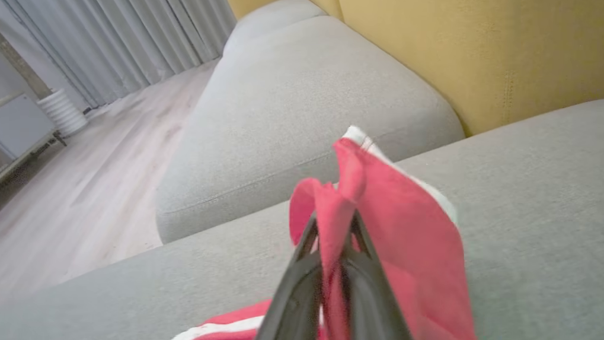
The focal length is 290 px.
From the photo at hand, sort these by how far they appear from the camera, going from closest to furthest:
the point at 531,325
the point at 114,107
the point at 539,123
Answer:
the point at 531,325, the point at 539,123, the point at 114,107

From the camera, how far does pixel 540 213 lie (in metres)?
0.201

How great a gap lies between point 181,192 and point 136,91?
3513 millimetres

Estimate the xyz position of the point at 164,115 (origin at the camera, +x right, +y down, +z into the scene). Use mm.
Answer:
(-1009, -398, 2306)

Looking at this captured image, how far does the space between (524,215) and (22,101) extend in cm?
319.2

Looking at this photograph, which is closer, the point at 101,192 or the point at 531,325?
the point at 531,325

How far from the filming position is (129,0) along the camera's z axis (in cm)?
307.3

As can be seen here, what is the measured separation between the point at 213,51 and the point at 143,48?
0.709 m

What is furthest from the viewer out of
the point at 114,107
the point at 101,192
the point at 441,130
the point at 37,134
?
the point at 114,107

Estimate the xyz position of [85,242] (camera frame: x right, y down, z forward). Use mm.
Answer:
(-874, 297, 1236)

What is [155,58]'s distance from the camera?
3.375 meters

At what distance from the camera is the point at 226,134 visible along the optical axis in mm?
580

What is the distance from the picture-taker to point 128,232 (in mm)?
1179

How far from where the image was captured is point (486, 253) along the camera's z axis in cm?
19.1

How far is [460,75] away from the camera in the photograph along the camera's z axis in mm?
456

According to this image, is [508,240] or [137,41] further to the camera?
[137,41]

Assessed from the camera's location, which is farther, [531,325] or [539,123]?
[539,123]

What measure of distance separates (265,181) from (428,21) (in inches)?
15.71

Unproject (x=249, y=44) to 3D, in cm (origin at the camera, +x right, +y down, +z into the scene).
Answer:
(-20.4, -49.0, 121.9)

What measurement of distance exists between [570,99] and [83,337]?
2.125ft

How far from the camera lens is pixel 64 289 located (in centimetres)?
36.6

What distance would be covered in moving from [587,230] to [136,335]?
14.21 inches

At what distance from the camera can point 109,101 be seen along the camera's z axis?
3548mm
